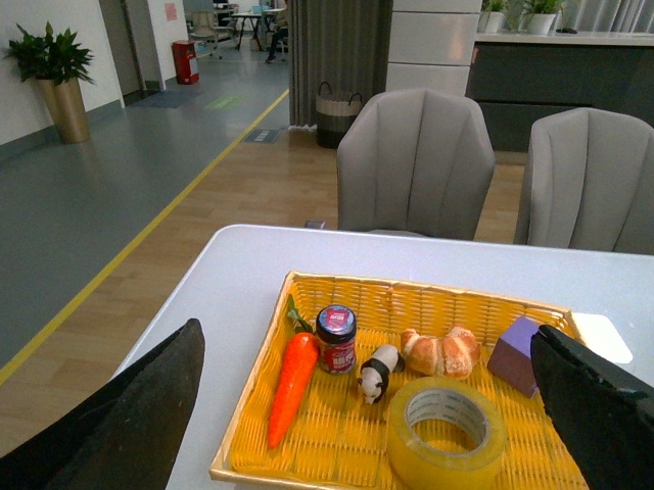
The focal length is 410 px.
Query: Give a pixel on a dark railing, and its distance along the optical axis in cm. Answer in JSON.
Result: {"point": null, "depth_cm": null}
Query: Give the pixel coordinates of any grey chairs. Answer in JSON.
Result: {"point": [414, 164]}
